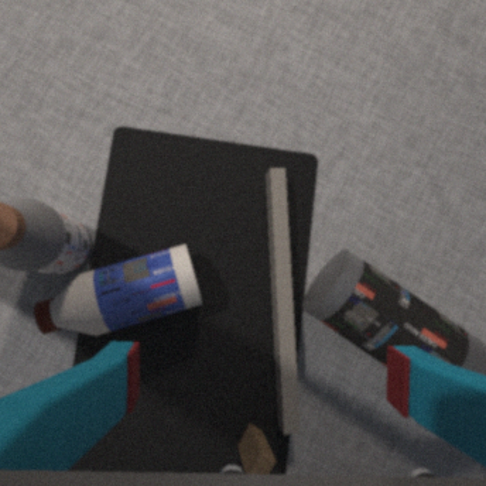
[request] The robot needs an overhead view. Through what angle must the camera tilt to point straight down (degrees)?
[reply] 10
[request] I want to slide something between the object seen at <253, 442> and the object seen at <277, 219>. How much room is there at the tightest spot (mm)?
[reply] 17
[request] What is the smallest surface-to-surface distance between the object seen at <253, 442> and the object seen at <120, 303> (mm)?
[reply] 123
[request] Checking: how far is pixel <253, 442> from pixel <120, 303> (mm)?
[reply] 166
